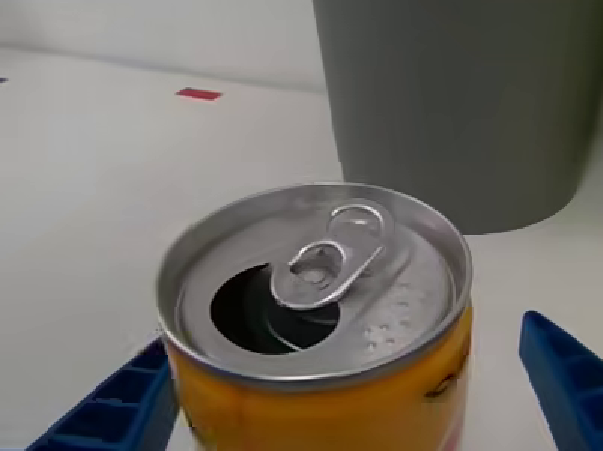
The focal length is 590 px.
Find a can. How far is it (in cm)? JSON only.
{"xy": [325, 394], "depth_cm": 7.6}
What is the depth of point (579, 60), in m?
0.295
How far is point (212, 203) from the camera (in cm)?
37.6
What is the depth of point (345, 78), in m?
0.329
